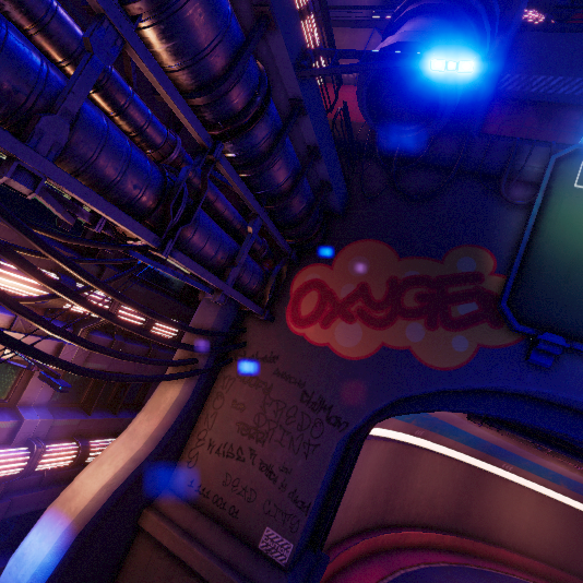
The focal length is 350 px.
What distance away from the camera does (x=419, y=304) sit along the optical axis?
10.6 m

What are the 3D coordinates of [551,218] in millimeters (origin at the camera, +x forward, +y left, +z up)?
(9614, -7144, 1977)

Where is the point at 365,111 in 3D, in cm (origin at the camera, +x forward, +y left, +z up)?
(983, -205, 497)

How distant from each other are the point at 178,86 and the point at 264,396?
8.63m

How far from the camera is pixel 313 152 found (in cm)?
926

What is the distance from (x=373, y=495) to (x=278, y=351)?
57.7 ft

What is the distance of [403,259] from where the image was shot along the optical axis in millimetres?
11186

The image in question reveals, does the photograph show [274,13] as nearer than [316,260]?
Yes

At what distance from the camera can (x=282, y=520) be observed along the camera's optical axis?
9874 mm

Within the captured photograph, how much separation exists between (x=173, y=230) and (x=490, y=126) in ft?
44.1

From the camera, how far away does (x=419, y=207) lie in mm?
11562

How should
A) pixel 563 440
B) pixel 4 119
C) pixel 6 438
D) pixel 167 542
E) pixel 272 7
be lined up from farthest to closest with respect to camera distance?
pixel 563 440
pixel 167 542
pixel 6 438
pixel 272 7
pixel 4 119

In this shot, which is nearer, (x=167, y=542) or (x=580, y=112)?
(x=167, y=542)

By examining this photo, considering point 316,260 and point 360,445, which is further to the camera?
point 360,445

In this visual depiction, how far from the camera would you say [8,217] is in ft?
16.2

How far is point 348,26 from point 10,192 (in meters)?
17.2

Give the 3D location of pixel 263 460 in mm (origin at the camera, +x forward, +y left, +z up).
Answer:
(10558, 847, -5180)

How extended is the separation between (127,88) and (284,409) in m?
8.99

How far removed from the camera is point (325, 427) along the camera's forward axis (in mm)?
10303

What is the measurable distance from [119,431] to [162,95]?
39.3ft

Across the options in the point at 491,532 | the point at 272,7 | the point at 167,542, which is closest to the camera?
the point at 272,7

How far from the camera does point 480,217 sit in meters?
10.9

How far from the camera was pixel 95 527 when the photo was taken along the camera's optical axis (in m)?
8.87
